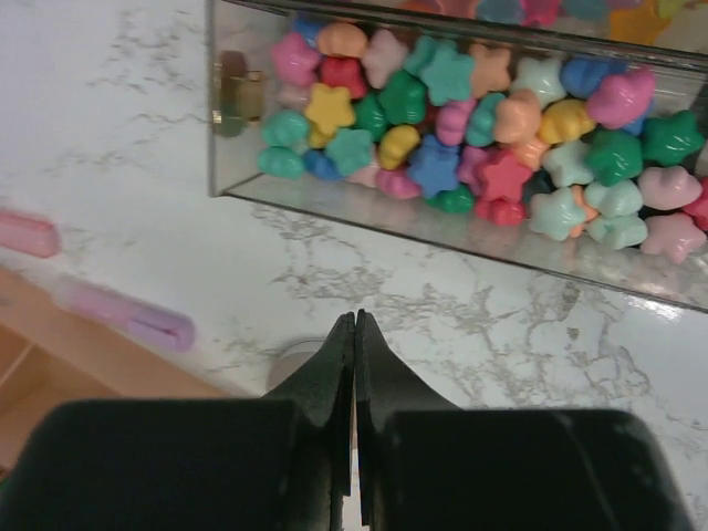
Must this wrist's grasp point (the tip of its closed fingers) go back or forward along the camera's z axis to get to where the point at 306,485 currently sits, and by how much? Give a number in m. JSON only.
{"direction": "back", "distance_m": 0.103}

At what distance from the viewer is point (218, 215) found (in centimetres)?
27.3

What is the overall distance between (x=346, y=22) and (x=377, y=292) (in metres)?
0.144

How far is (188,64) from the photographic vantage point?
9.43 inches

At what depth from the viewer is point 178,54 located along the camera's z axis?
0.784 feet

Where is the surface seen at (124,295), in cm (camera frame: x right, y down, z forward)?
(-17.6, 2.2, 32.2)

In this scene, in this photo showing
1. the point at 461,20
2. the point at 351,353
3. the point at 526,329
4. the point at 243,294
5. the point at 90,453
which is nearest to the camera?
the point at 90,453

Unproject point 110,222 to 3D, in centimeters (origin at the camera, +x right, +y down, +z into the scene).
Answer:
(-17.4, -3.1, 29.9)

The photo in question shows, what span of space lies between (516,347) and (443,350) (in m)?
0.042

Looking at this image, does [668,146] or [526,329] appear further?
[526,329]

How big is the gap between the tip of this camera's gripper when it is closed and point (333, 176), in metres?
0.092

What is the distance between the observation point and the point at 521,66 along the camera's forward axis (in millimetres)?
184

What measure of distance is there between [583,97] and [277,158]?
0.137 metres

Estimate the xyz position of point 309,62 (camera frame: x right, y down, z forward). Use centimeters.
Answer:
(-2.3, -9.3, 19.6)

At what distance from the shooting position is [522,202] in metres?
0.201

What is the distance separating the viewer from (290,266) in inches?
10.72

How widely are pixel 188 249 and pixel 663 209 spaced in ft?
0.880

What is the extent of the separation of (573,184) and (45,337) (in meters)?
0.356

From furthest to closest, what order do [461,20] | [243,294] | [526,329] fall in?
1. [243,294]
2. [526,329]
3. [461,20]

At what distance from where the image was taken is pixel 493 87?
0.611 ft

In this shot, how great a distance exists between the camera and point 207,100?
24.5 cm

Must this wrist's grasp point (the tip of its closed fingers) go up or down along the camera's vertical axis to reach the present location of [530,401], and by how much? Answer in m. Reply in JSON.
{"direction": "down", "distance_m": 0.063}

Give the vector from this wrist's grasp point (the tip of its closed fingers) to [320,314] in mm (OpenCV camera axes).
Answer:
(-24, 12, 131)

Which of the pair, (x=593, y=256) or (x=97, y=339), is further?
(x=97, y=339)

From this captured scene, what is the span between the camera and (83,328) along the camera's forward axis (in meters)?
0.330

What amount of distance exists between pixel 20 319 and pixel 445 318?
30.6 centimetres

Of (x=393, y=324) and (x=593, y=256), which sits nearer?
(x=593, y=256)
